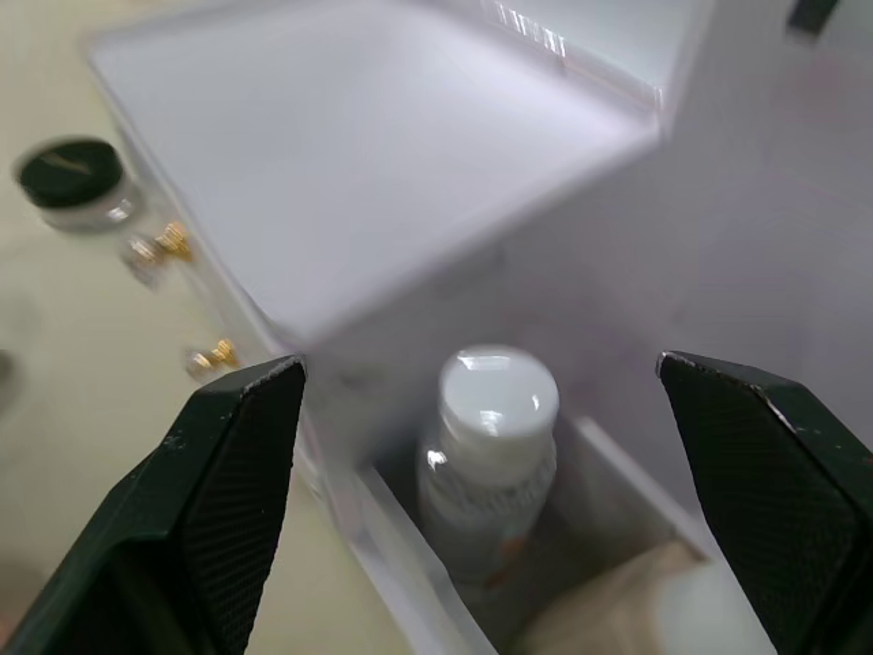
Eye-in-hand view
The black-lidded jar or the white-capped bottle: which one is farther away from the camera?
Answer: black-lidded jar
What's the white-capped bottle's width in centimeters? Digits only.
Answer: 3
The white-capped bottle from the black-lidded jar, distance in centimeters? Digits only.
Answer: 30
